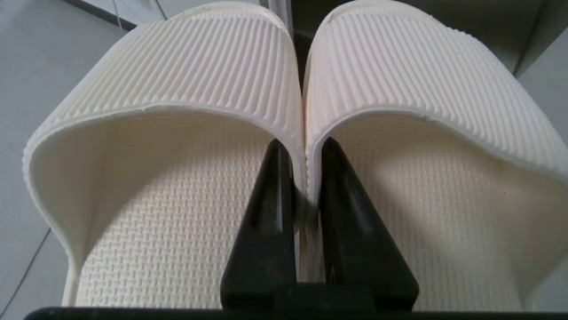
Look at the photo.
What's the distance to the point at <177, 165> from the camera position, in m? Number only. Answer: 0.222
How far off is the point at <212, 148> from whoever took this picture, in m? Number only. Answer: 0.222
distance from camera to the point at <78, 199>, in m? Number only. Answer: 0.179
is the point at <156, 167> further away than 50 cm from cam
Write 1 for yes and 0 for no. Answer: 0
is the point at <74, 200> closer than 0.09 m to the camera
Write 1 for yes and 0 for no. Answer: 0
